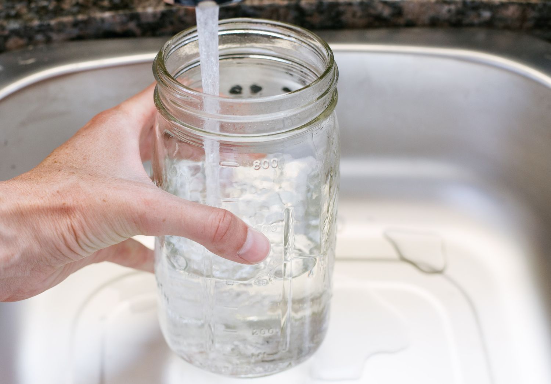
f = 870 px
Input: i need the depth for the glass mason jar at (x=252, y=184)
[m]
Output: 0.416 m
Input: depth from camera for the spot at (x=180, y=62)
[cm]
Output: 41.9 cm
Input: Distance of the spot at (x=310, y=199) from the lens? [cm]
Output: 41.9 cm
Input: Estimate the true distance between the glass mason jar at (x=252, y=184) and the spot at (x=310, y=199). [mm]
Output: 29 mm
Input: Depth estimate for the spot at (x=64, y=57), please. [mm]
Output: 541 mm
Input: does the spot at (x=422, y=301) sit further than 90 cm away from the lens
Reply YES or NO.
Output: NO
